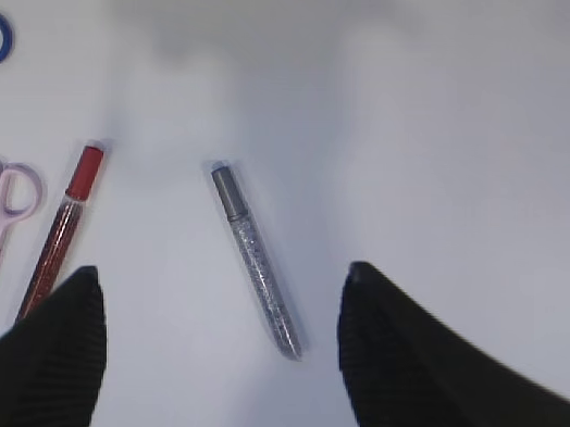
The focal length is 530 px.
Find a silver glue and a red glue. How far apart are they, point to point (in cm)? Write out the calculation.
Silver glue: pixel (253, 258), depth ≈ 32.8 cm
Red glue: pixel (60, 242), depth ≈ 33.1 cm
Offset across the image ≈ 12.0 cm
Depth offset = 33.1 − 32.8 = 0.3 cm
Straight-line distance = √(offset across the image² + depth offset²) = √(12.0² + 0.3²) = 12.0 cm
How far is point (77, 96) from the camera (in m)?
0.333
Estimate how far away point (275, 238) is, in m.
0.338
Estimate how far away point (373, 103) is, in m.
0.328
